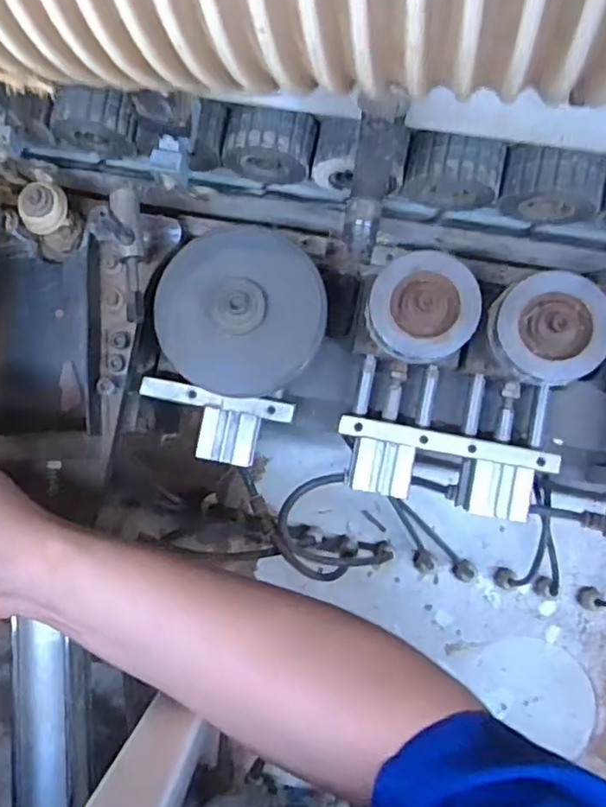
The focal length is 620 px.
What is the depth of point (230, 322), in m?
0.414
